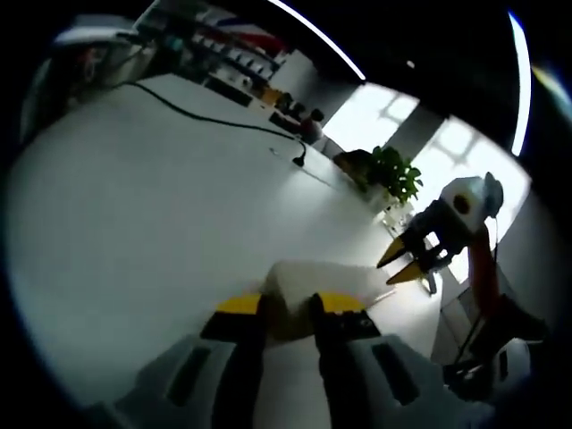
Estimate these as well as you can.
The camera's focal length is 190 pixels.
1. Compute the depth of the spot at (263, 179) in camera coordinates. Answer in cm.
about 23.0 cm
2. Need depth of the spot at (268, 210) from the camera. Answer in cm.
about 18.0 cm
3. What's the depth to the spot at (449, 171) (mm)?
about 1825 mm
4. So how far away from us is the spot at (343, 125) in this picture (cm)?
about 342.6 cm
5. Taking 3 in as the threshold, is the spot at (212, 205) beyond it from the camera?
yes
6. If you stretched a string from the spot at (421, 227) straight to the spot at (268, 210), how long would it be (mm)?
about 194 mm
